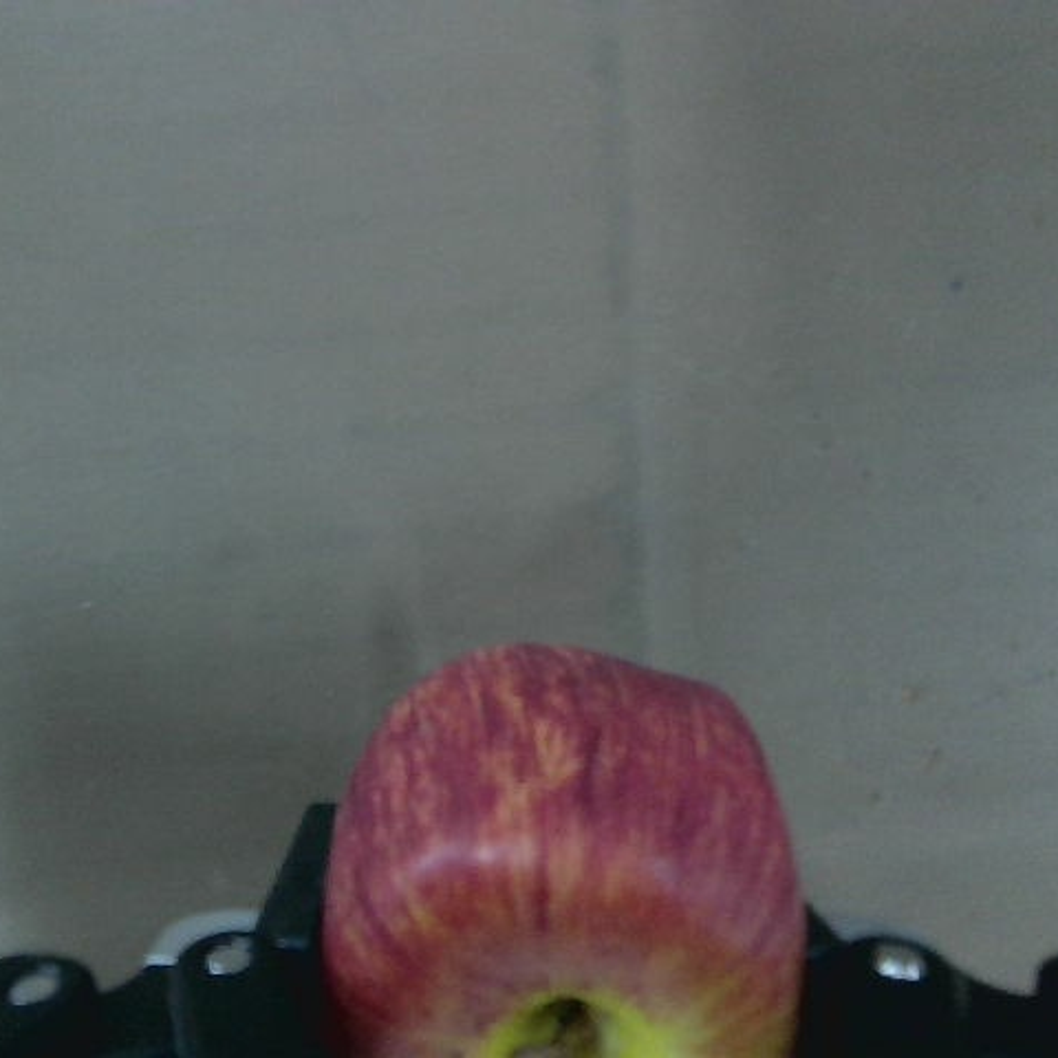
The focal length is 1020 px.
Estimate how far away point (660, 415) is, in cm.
17.3
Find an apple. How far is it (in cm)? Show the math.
Location: (563, 880)
Opposite edges: (331, 850), (790, 850)
Span in pixels = 790 - 331 = 459 px
Physical span: about 5.5 cm
Distance from the camera = focal length * physical span / span in pixels = 1020 * 5.5 / 459 = 12.2 cm
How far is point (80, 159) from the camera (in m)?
0.168
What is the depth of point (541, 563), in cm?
17.5
